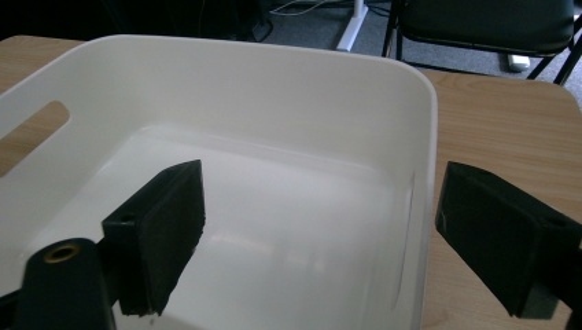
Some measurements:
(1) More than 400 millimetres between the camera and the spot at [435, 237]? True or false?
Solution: false
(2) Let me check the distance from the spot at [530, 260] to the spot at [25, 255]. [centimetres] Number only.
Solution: 30.4
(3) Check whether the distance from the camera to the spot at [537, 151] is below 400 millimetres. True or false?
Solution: true
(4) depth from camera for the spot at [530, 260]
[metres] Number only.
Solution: 0.064
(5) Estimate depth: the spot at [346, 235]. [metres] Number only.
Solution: 0.210
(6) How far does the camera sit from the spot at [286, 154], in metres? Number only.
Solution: 0.265
